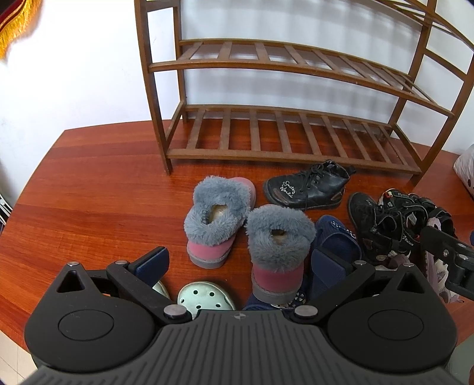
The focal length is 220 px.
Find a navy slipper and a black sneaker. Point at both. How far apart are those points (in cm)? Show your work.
Navy slipper: pixel (334, 237), depth: about 36.0 cm
Black sneaker: pixel (316, 187), depth: about 40.6 cm
Offset in the image plane: about 9.0 cm
Depth offset = 40.6 - 36.0 = 4.6 cm
Total distance = sqrt(offset in the image plane^2 + depth offset^2) = sqrt(9.0^2 + 4.6^2) = 10.1 cm
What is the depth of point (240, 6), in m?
0.405
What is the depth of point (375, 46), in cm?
43.1
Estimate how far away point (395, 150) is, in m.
0.519
